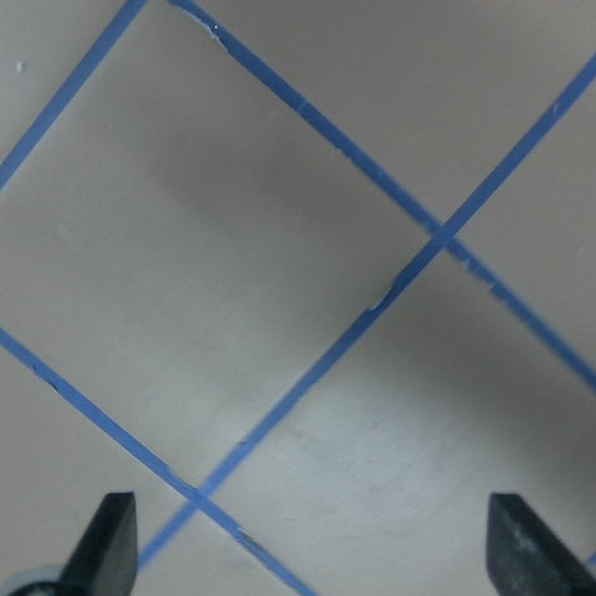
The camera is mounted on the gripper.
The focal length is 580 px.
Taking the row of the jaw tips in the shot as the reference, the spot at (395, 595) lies below it.
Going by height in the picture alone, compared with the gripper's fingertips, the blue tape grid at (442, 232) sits higher.
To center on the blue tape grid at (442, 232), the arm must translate right.
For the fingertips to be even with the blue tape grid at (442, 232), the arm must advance 24 cm.
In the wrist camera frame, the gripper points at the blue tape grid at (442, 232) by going up.
